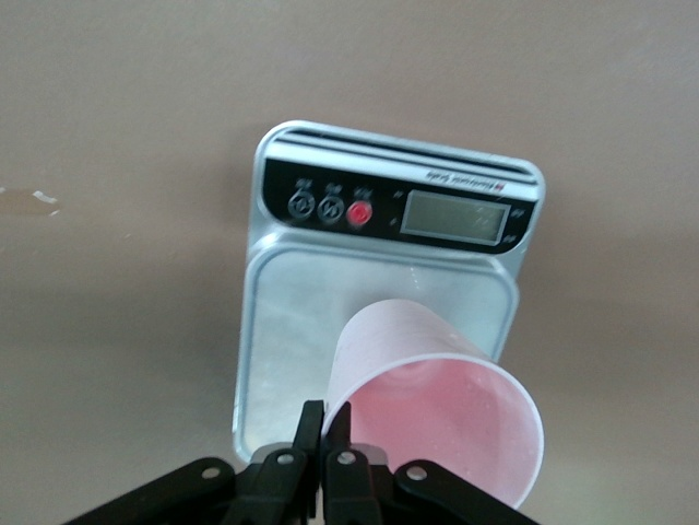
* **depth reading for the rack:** Can't see any rack.
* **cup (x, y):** (437, 411)
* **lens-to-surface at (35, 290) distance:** 239 millimeters.
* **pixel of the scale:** (273, 327)
